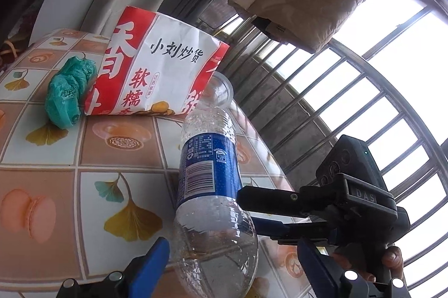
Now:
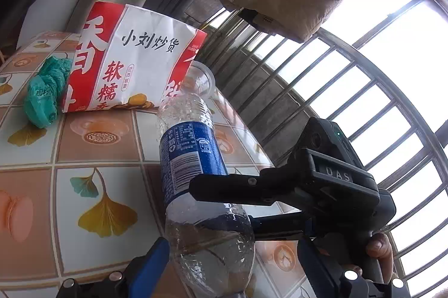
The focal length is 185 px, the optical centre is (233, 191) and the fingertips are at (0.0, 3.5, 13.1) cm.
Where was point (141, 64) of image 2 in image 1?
[166, 72]
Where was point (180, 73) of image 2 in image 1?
[202, 83]
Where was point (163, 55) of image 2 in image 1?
[187, 65]
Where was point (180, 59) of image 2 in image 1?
[203, 69]
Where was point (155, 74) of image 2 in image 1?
[179, 83]
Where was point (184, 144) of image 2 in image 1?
[201, 153]
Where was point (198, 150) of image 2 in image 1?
[213, 160]
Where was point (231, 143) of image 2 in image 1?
[246, 153]
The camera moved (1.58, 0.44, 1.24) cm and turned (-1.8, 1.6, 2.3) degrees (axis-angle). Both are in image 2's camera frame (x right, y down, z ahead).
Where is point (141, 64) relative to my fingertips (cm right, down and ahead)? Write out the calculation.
In image 1: (166, 72)
Lens distortion: too large to triangulate
Depth ≈ 15.1 cm
Right of the camera ≈ -10.3 cm
Down from the camera ≈ -14.2 cm
From the fingertips = (right, down, depth) - fingertips = (-10.3, -14.2, 15.1) - (0.0, 3.5, 13.1) = (-10.3, -17.7, 2.0) cm
Between the fingers? no
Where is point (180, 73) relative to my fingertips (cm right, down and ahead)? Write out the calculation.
In image 1: (202, 83)
Lens distortion: too large to triangulate
Depth ≈ 21.6 cm
Right of the camera ≈ -7.6 cm
Down from the camera ≈ -16.7 cm
From the fingertips = (right, down, depth) - fingertips = (-7.6, -16.7, 21.6) - (0.0, 3.5, 13.1) = (-7.6, -20.2, 8.5) cm
Between the fingers? no
